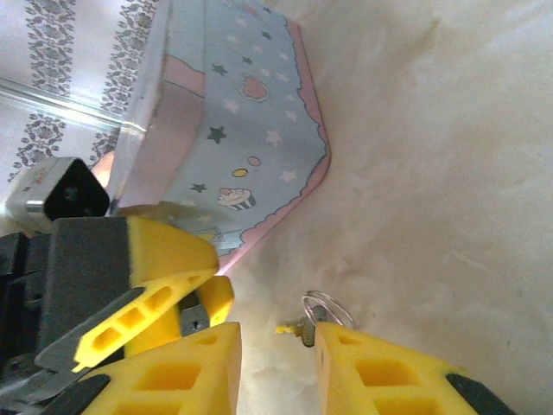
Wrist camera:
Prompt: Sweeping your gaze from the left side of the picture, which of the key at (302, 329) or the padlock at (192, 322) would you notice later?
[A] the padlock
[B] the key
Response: B

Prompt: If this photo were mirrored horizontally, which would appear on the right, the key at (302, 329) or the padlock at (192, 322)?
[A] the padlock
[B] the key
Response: A

